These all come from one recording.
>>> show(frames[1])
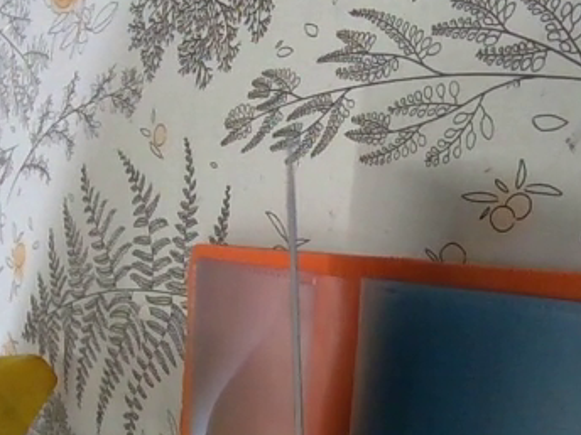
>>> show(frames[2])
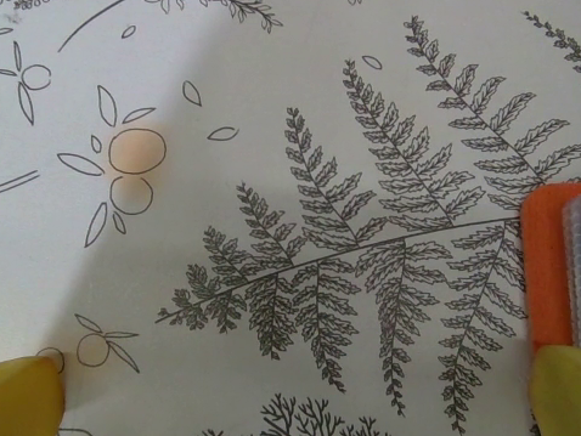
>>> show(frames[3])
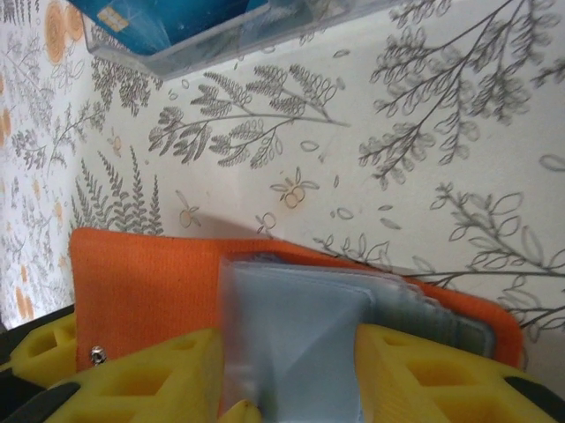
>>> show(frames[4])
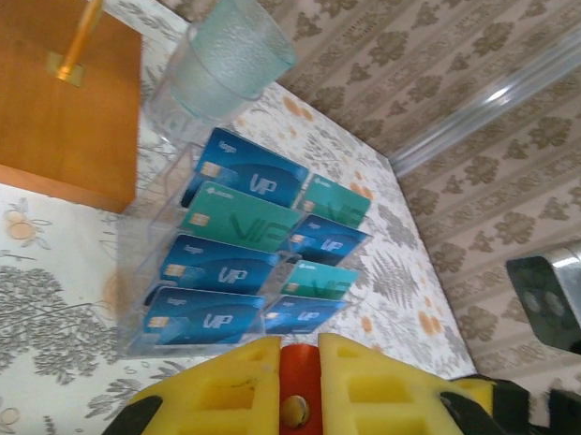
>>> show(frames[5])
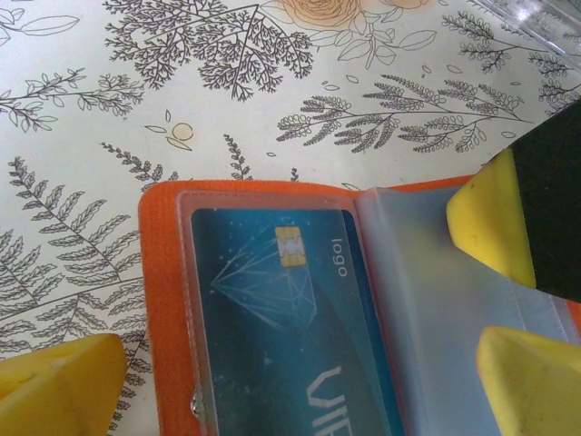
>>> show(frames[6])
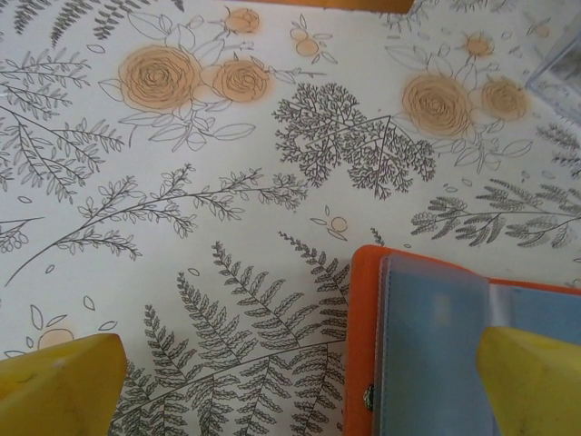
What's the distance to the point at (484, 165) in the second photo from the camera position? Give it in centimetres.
10.7 cm
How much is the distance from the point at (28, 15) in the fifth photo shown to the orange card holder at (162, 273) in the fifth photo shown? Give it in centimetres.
13.0 cm
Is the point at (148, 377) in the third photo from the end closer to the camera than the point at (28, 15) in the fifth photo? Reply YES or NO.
NO
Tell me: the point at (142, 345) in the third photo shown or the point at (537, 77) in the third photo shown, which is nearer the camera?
The point at (537, 77) in the third photo shown
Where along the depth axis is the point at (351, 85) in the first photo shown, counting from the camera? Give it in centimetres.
15.5 cm
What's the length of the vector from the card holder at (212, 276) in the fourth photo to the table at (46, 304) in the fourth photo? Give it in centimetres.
9.6 cm
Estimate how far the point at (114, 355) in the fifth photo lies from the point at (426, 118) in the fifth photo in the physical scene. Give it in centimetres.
13.9 cm
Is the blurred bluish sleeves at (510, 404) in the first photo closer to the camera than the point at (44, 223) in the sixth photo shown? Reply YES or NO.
YES
